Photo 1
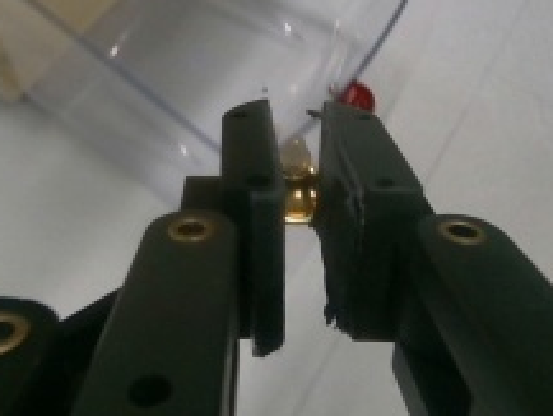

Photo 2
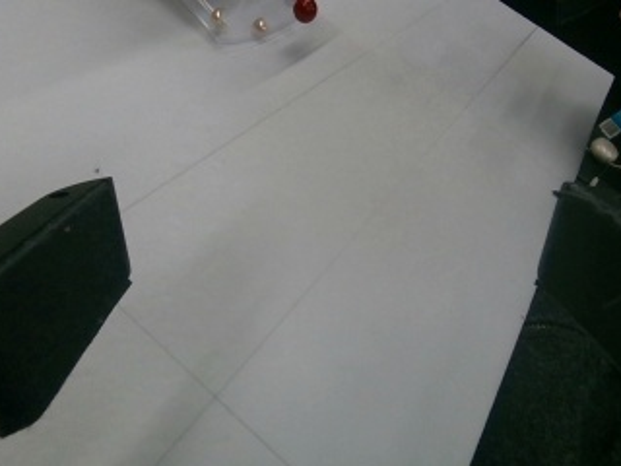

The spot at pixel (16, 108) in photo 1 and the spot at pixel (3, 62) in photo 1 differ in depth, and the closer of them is the spot at pixel (3, 62) in photo 1.
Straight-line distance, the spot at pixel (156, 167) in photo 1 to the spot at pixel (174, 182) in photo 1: 1 centimeter.
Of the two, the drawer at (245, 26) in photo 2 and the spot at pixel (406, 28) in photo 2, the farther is the spot at pixel (406, 28) in photo 2.
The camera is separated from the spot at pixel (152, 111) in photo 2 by 24 centimeters.
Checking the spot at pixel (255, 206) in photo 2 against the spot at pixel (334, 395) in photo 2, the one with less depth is the spot at pixel (334, 395) in photo 2.
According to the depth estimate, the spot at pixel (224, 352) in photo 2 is 18 centimeters from the camera.
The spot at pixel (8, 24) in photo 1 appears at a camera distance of 16 centimeters.
